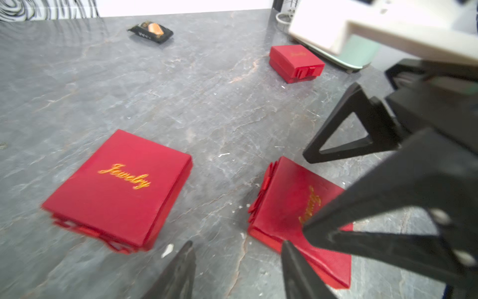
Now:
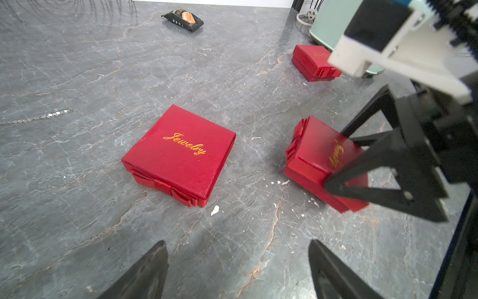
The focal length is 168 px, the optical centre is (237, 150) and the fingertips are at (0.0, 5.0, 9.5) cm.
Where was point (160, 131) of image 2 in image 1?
[96, 164]
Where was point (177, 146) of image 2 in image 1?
[114, 181]
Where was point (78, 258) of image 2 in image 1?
out of view
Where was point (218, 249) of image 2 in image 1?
out of view
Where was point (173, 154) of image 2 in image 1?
[107, 192]
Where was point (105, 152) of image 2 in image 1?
[40, 192]
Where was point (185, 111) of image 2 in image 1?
[131, 136]
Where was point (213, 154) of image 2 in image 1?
[159, 186]
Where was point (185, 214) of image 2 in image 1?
[129, 260]
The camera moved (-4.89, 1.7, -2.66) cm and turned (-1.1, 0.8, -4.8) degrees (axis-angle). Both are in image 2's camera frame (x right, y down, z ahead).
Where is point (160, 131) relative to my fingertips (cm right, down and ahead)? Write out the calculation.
Same point in image 1: (96, 164)
Lens distortion: small
Corrected for the turn = (96, 164) rotated by (1.1, -0.8, 4.8) degrees = (92, 149)
Shift in x = 92 - 160 = -68 px
Pixels from centre = 92 - 237 = -145 px
Depth = (focal length × move right - pixels from centre × move ahead) / shift = (168 × (-4.89) - (-145) × (-2.66)) / (-68) = (-821.52 - 385.7) / (-68) = -1207.22 / (-68) = 17.8 cm
Right of the camera = (x - centre x) × depth / focal length = (160 - 237) × 17.8 / 168 = -8.2 cm
Down from the camera = (y - centre y) × depth / focal length = (131 - 150) × 17.8 / 168 = -2.0 cm
From the fingertips = (right, down, depth) - fingertips = (-8.2, -2.0, 17.8) - (0.0, 5.0, 9.5) = (-8.2, -7.0, 8.3) cm
Between the fingers? no
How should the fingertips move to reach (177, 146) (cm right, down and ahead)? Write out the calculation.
Same point in image 1: (114, 181)
Lens distortion: small
Corrected for the turn = (114, 181) rotated by (1.1, -0.8, 4.8) degrees = (109, 167)
Shift in x = 109 - 177 = -68 px
Pixels from centre = 109 - 237 = -128 px
Depth = (focal length × move right - pixels from centre × move ahead) / shift = (168 × (-4.89) - (-128) × (-2.66)) / (-68) = (-821.52 - 340.48) / (-68) = -1162 / (-68) = 17.1 cm
Right of the camera = (x - centre x) × depth / focal length = (177 - 237) × 17.1 / 168 = -6.1 cm
Down from the camera = (y - centre y) × depth / focal length = (146 - 150) × 17.1 / 168 = -0.4 cm
From the fingertips = (right, down, depth) - fingertips = (-6.1, -0.4, 17.1) - (0.0, 5.0, 9.5) = (-6.1, -5.4, 7.6) cm
Between the fingers? no
